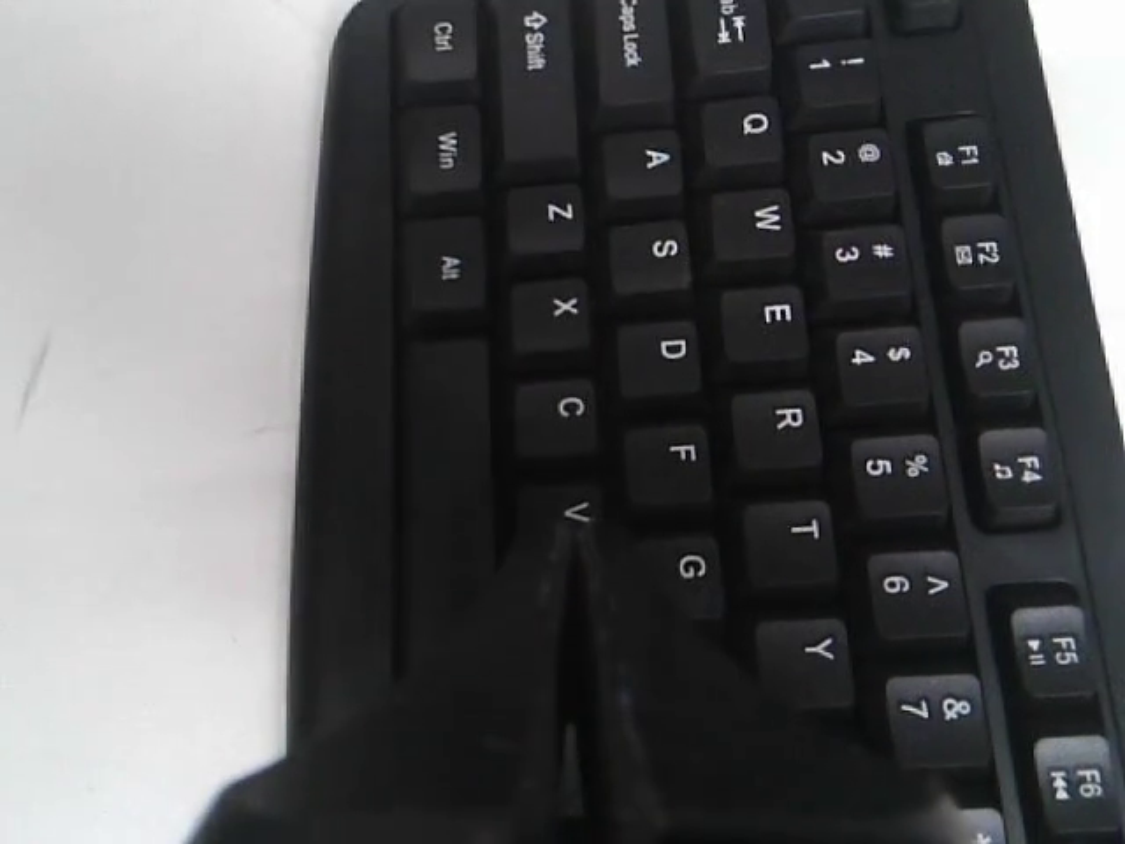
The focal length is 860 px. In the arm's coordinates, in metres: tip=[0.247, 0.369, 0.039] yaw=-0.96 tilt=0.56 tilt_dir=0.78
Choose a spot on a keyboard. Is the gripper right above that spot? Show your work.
Keyboard: pixel (774, 317)
Spot straight below the gripper: (581, 620)
Error right in the image ≈ 0.033 m
Error up in the image ≈ 0.053 m
Image right, in the arm's axes = (cos(yaw), sin(yaw)) = (cos(-0.96), sin(-0.96)) = (0.574, -0.819)
Image up, in the arm's axes = (-sin(yaw), cos(yaw)) = (0.819, 0.574)
Move = error right × image right + error up × image up = 0.033 × (0.574, -0.819) + 0.053 × (0.819, 0.574) = (0.062, 0.003) m
New position = tip + move = (0.247, 0.369) + (0.062, 0.003) = (0.309, 0.372) m
Length of the move = √(0.062² + 0.003²) = 0.062 m
Lined up (within 0.02 m)? 0.062 ≥ 0.02, so no
